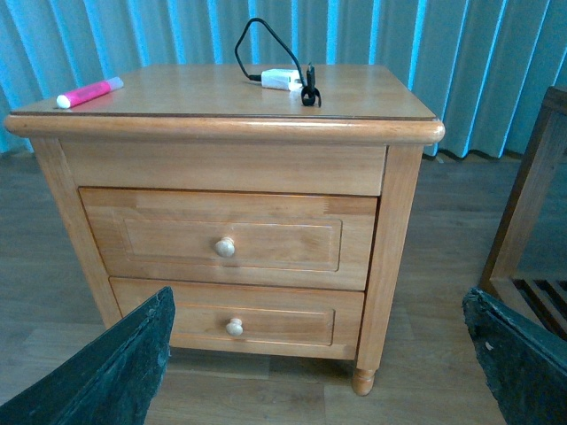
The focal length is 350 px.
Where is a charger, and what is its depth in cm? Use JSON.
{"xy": [281, 79], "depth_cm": 48.0}
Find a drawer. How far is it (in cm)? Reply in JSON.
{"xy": [292, 243], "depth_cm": 45.3}
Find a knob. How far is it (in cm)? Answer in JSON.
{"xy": [226, 247], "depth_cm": 44.3}
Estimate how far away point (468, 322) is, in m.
0.099
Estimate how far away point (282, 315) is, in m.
0.523
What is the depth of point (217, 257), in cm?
47.6
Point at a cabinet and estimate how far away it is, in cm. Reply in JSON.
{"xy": [222, 163], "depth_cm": 39.9}
